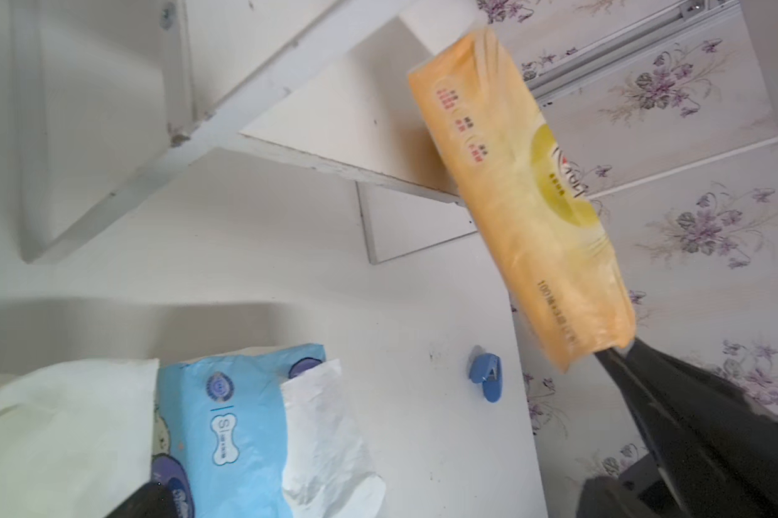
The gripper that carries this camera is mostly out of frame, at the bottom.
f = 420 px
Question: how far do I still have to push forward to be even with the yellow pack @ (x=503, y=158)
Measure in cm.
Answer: 9.2 cm.

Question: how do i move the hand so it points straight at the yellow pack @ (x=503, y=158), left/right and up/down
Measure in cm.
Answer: Right: 4.5 cm / up: 4.9 cm.

